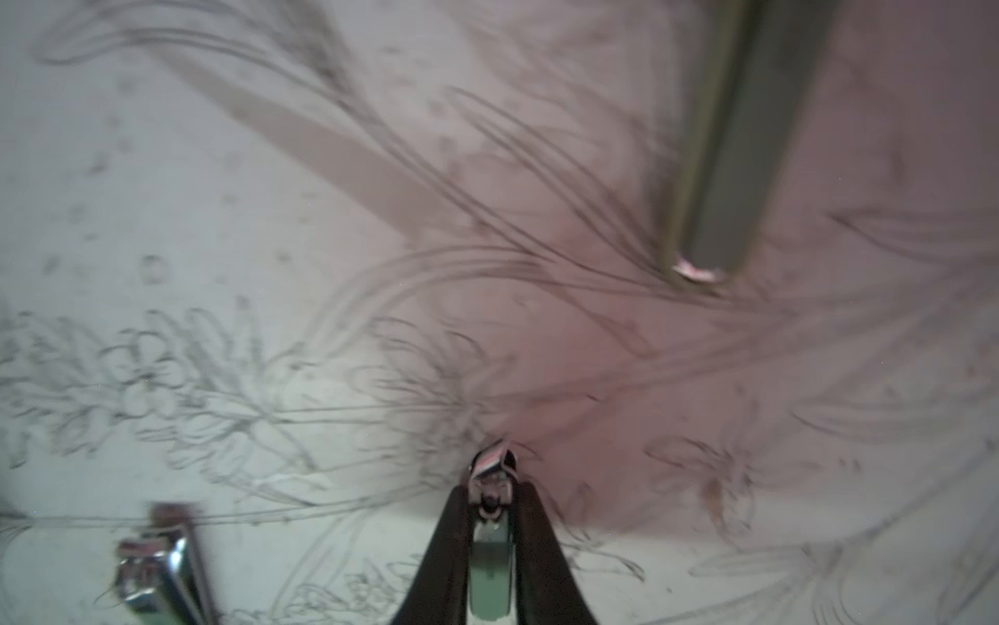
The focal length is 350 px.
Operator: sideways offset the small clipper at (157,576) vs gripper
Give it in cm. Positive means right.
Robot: -8.8
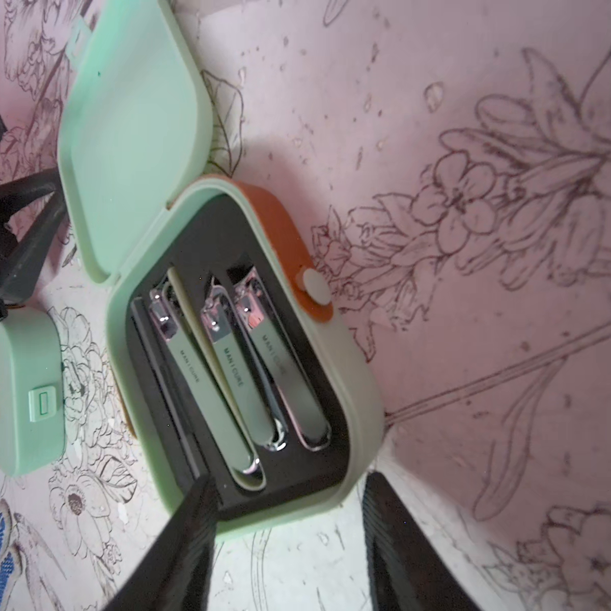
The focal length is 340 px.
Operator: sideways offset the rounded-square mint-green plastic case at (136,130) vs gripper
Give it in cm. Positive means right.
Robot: -7.4
